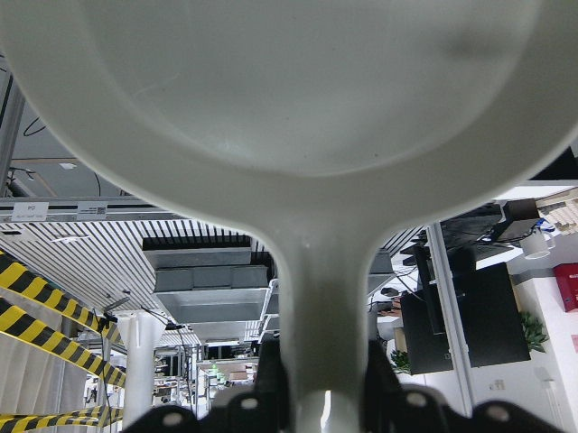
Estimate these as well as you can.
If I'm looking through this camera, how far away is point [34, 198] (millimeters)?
Around 1022 mm
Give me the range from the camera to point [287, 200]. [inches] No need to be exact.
Around 7 in
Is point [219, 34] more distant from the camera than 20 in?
No
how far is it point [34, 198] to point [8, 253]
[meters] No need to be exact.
Around 0.26 m
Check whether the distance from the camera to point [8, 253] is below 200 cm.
Yes
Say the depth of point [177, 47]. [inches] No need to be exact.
Around 7 in
